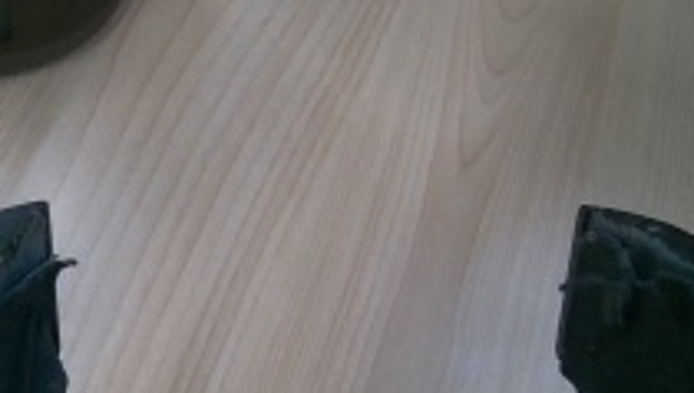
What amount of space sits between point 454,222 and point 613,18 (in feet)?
0.447

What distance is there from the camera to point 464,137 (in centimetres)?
27.0

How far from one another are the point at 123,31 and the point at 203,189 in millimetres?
63

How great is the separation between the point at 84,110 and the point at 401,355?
12.5 cm

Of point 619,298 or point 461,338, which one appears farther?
point 461,338

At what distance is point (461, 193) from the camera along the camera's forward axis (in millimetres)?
258

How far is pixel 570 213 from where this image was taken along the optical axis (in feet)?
0.895

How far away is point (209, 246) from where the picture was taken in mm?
214

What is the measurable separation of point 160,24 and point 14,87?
55 millimetres

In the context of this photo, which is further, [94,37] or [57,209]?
[94,37]

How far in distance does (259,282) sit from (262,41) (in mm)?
91

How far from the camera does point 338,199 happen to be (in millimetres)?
239

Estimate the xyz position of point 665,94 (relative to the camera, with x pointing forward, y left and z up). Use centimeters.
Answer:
(31.9, -12.9, 4.1)

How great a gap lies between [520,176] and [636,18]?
11.1 cm

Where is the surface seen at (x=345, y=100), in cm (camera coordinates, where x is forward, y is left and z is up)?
(25.7, 0.2, 3.3)

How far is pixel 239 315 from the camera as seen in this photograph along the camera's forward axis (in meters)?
0.209

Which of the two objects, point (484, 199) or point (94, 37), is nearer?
point (94, 37)

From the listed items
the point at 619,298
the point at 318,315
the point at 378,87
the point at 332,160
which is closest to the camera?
the point at 619,298

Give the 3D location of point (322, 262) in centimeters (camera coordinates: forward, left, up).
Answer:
(22.6, 0.8, -2.1)

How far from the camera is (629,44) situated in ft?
1.065

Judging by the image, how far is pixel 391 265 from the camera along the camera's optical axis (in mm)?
235

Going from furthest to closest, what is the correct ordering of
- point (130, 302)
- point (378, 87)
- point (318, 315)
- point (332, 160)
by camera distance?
point (378, 87)
point (332, 160)
point (318, 315)
point (130, 302)

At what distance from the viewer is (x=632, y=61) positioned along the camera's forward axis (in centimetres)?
32.1
